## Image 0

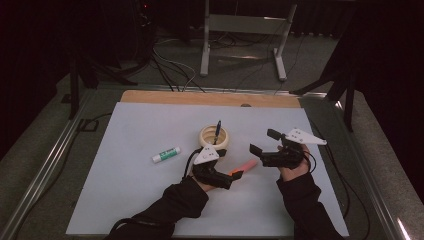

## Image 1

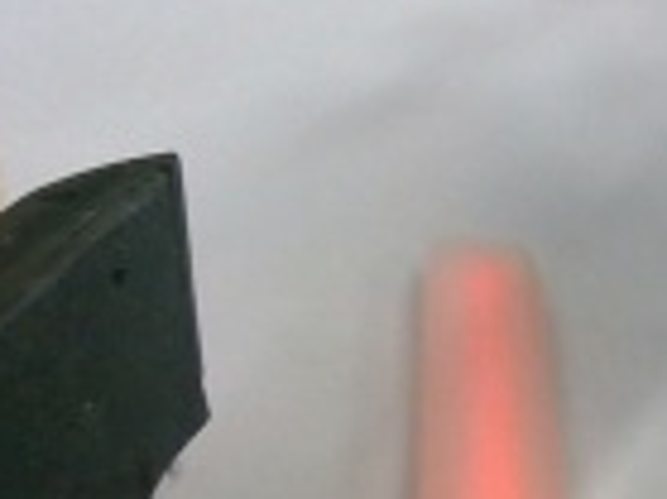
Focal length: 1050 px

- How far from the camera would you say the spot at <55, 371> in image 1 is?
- About 7.5 cm.
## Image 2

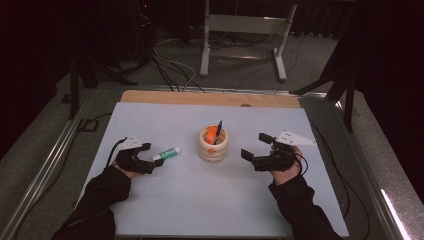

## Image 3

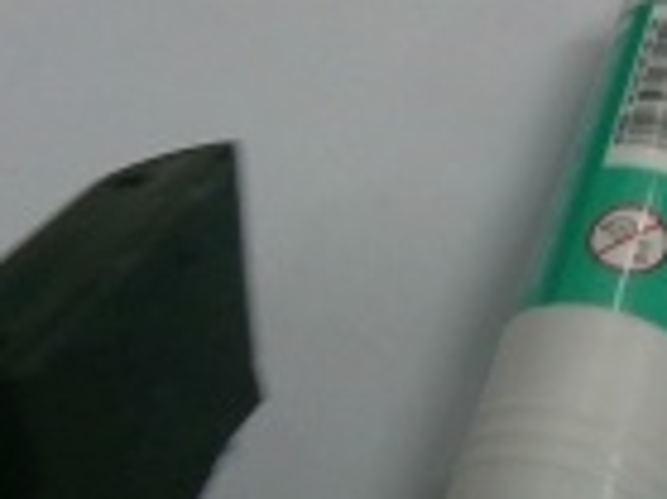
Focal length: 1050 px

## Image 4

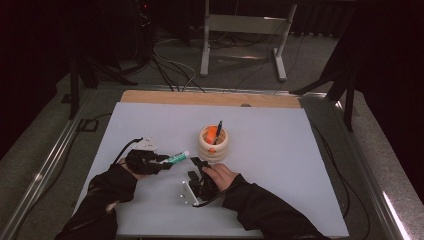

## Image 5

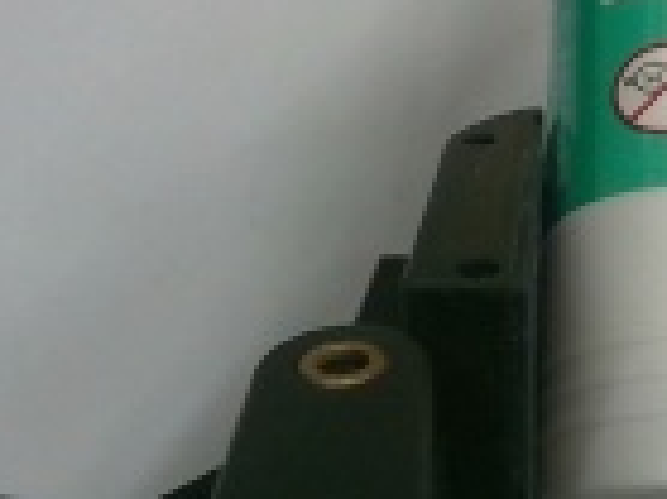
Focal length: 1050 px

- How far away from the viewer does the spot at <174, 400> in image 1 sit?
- About 8.9 cm.
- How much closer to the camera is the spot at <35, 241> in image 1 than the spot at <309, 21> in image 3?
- 10.1 cm.
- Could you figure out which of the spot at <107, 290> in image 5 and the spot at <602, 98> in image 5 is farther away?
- The spot at <107, 290> in image 5.
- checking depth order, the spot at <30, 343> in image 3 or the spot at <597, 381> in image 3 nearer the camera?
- The spot at <30, 343> in image 3.
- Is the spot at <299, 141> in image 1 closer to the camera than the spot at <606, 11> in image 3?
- Nope.
